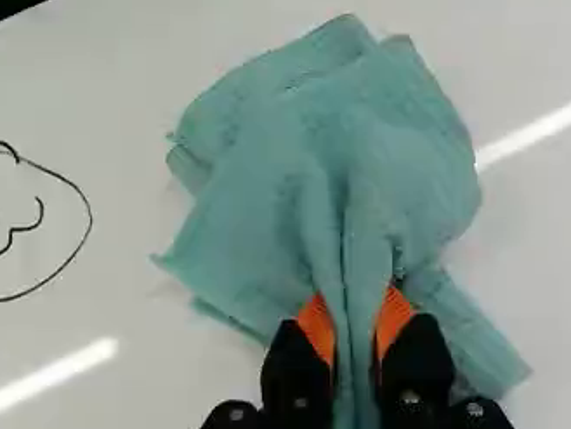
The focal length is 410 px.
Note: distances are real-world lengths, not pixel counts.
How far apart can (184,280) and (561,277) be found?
0.191 m

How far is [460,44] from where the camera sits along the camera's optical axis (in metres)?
0.260

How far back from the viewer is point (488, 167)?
221mm

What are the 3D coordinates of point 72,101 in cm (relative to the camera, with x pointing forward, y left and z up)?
(30.5, 13.8, 7.4)

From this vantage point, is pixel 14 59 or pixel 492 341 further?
pixel 14 59

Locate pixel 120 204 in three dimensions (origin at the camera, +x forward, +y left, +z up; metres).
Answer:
(0.264, 0.095, 0.006)

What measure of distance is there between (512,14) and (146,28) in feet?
0.835

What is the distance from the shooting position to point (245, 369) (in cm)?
20.7

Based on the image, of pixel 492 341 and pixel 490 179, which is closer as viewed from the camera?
pixel 492 341

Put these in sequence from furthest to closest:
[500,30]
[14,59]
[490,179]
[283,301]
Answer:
[14,59] → [500,30] → [490,179] → [283,301]

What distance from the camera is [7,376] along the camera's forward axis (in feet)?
0.766

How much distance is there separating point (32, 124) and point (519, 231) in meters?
0.311

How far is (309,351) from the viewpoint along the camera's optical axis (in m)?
0.134

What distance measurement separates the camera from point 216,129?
0.243m

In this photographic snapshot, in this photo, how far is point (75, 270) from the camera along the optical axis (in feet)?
0.824

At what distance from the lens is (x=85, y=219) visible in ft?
0.866

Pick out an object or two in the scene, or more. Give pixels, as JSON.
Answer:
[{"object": "green towel", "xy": [349, 167]}]

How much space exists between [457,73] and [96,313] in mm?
252
